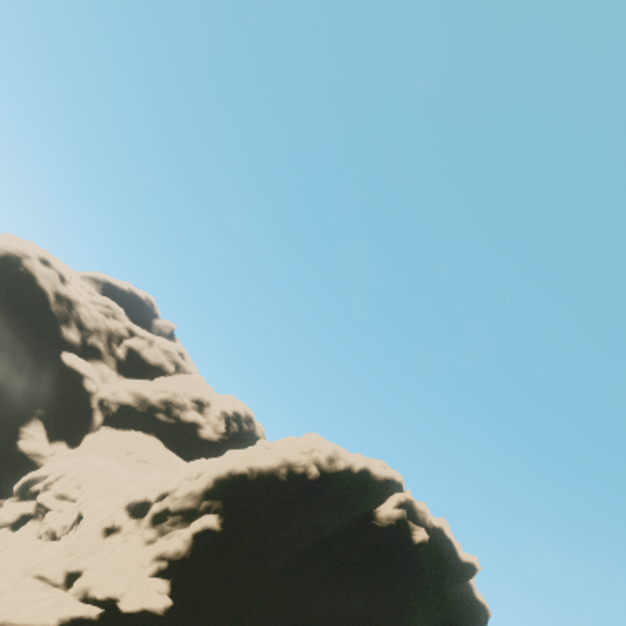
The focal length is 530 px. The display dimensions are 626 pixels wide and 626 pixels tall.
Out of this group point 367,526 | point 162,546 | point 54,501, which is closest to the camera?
point 162,546

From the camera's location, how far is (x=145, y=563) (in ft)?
112

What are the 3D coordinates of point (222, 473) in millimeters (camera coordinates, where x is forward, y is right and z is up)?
(37807, -6746, -11792)

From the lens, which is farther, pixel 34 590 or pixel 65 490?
pixel 65 490

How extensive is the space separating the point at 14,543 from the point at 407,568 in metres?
31.7

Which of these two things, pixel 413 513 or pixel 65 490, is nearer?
pixel 413 513

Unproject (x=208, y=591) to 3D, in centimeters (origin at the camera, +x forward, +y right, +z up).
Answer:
(3459, -712, -1886)

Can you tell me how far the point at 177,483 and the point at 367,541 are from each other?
574 inches

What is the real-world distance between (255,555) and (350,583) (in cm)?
678

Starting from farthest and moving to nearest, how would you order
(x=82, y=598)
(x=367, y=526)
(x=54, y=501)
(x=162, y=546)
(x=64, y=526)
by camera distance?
(x=54, y=501), (x=64, y=526), (x=367, y=526), (x=162, y=546), (x=82, y=598)

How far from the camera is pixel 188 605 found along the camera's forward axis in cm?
3329

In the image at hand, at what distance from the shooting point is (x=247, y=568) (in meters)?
35.9

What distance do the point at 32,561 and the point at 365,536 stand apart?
22.5 metres

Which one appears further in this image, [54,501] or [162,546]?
[54,501]

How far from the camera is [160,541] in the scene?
3572cm

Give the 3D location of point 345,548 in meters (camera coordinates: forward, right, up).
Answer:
(36.64, 2.08, -16.46)

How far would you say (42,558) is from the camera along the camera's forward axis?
33.7m

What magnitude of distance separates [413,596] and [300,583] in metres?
8.78

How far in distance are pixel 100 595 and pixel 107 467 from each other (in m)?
27.3

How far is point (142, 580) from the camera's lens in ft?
107

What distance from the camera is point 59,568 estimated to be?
109 feet

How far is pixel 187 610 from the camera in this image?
3312cm

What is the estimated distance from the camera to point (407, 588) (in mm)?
38424
